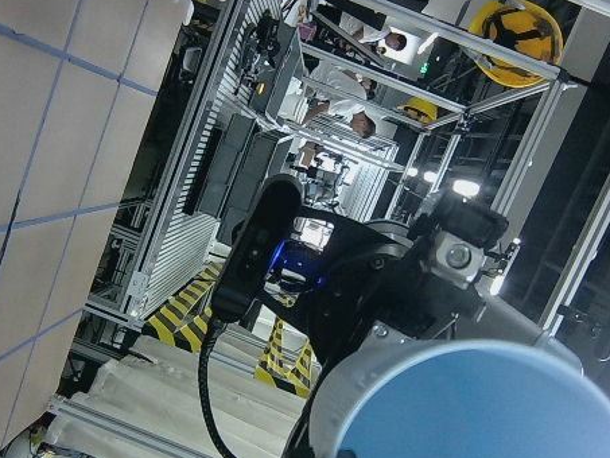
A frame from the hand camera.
The camera sees the point at (127, 398) at a depth of 229.2 centimetres.
Subtracting the depth of the point at (326, 385) from that of the point at (232, 128) gives 196.1 centimetres.
The camera's distance to the point at (94, 173) comes out to 109.1 centimetres.
From the viewpoint of this photo, the point at (397, 389) is 20.9 centimetres away.
The picture puts the point at (167, 225) at a depth of 192.4 centimetres.
The distance between the lens and the point at (86, 68) is 89.4 centimetres.
